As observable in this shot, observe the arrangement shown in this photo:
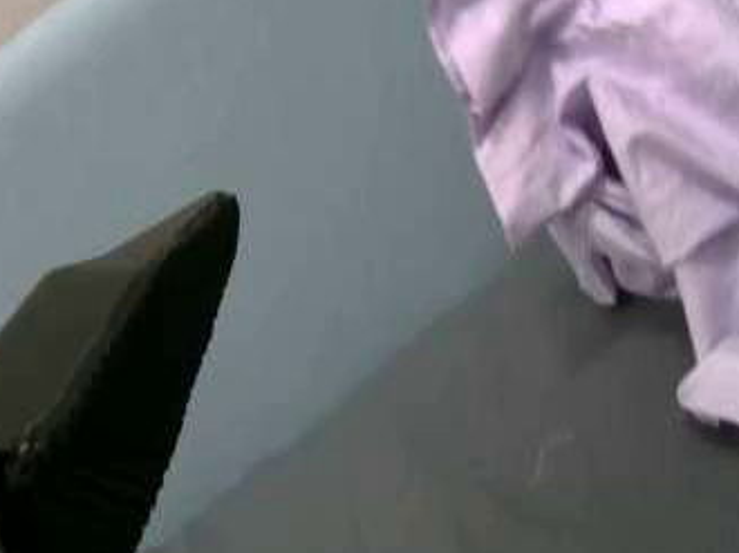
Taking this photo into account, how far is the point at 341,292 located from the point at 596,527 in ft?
1.279

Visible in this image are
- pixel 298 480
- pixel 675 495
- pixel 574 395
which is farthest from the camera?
pixel 298 480

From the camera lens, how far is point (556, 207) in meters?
0.416

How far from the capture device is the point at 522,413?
1.644 feet

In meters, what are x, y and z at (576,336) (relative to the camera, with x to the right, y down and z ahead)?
(0.151, 0.033, 0.522)

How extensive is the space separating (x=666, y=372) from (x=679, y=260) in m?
0.071

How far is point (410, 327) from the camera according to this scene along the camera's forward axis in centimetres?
75.7

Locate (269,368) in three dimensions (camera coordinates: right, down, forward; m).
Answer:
(-0.095, 0.067, 0.746)

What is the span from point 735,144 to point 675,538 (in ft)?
0.513

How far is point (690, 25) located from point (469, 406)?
27.0cm

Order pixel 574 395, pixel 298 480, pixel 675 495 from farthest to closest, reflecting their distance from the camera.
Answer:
1. pixel 298 480
2. pixel 574 395
3. pixel 675 495

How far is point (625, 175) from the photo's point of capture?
38.9 centimetres

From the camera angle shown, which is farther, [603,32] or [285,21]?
[285,21]

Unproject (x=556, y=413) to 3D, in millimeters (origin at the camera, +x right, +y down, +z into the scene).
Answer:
(124, 68, 477)

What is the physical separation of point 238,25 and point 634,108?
39.6 centimetres

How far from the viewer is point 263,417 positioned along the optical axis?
75.8 centimetres

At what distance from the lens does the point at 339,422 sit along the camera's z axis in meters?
0.671

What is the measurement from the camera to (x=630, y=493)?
0.390 m

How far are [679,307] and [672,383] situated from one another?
0.196 ft

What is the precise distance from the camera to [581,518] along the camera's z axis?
400 millimetres

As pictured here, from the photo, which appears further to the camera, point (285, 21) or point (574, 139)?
point (285, 21)

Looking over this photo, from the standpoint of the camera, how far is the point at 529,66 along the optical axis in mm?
415
